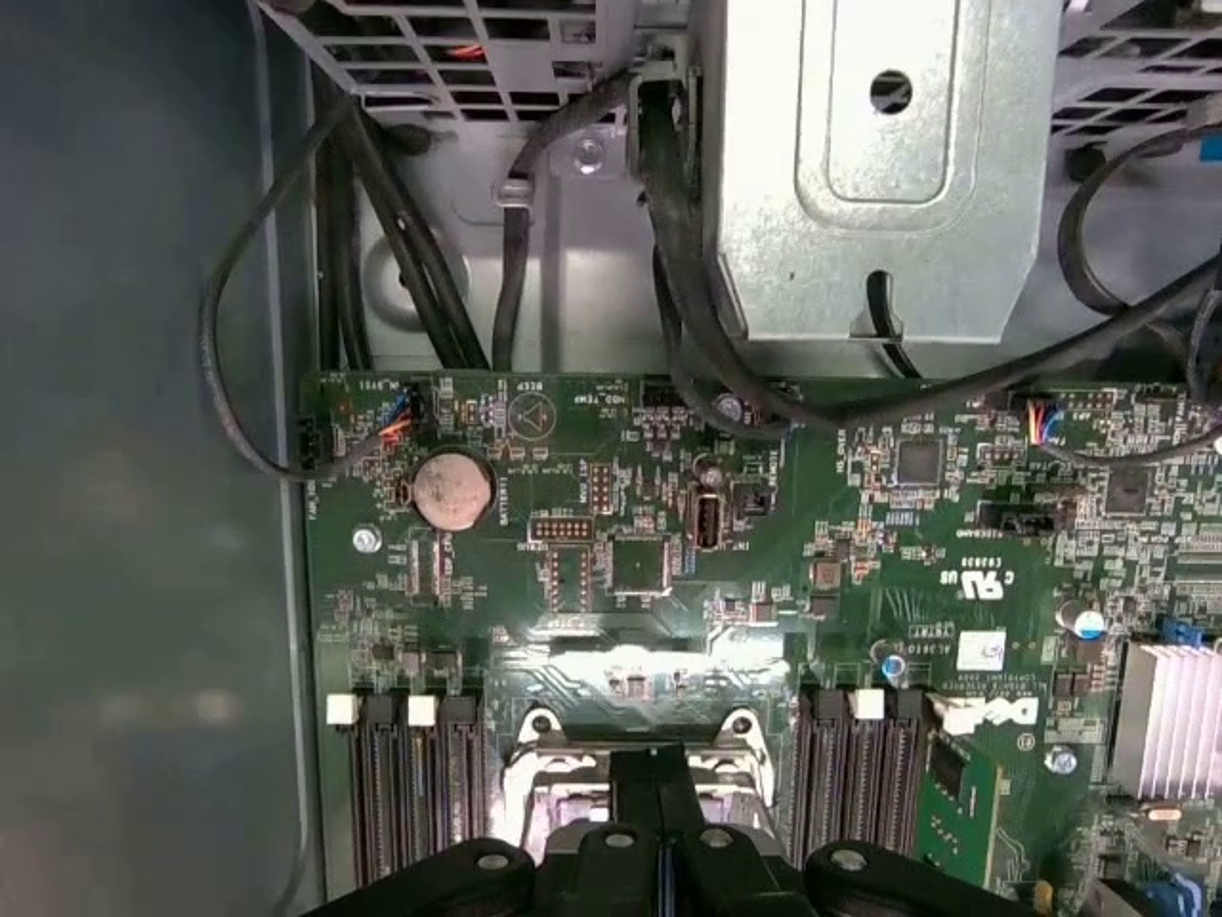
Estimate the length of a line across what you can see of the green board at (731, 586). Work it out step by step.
True span ≈ 23.0 cm
Edges: (308, 494), (1119, 672)
Span in the image = sqrt((1119 - 308)^2 + (672 - 494)^2) = 830 px
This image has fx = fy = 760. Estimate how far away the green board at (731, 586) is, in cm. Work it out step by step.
Depth = focal length * true span / span in the image = 760 * 23.0 / 830 = 21.1 cm
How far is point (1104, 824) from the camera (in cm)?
21.9
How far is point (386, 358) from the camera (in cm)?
21.1
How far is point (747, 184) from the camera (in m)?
0.110
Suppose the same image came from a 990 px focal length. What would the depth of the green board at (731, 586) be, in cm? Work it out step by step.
Depth = focal length * true span / span in the image = 990 * 23.0 / 830 = 27.4 cm
